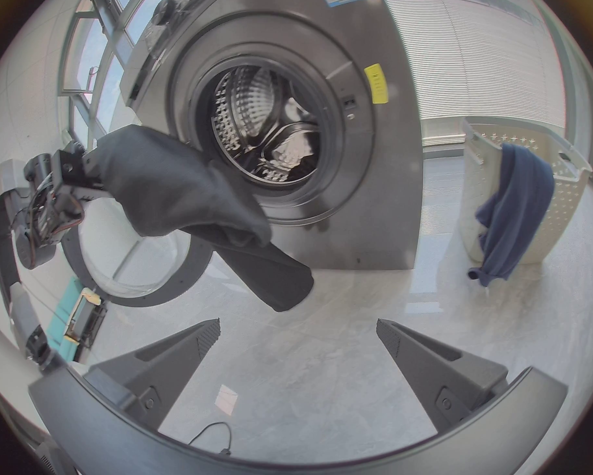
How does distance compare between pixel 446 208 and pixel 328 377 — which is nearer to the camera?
pixel 328 377

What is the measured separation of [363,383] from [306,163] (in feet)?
1.872

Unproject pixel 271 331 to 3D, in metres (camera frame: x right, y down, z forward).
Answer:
(-0.079, 0.302, 0.499)

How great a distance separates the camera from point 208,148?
1.173 feet

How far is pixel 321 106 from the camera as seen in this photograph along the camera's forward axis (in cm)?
21.2

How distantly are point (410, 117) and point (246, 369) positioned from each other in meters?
0.709

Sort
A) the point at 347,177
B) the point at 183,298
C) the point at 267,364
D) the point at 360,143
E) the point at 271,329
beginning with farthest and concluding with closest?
the point at 183,298 → the point at 271,329 → the point at 267,364 → the point at 347,177 → the point at 360,143

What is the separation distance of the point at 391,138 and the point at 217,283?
0.874 metres

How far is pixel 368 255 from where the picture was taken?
1.454 ft

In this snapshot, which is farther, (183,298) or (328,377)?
(183,298)

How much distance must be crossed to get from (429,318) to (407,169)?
1.167 ft

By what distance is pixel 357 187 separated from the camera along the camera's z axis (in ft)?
1.007

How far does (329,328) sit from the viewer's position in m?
0.434

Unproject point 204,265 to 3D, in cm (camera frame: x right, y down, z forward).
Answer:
(-27.7, 8.3, 46.6)

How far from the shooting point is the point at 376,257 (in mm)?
438

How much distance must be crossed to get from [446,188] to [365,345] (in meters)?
0.732

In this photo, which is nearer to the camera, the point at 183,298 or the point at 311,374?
the point at 311,374

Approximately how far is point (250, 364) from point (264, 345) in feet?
0.254

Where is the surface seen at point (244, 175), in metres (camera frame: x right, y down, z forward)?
(-0.147, -0.174, 0.446)

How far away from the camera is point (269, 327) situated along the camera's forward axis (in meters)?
0.512

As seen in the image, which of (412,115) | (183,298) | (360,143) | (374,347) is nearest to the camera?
(412,115)

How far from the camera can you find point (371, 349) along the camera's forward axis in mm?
348

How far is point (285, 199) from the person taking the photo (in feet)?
1.287
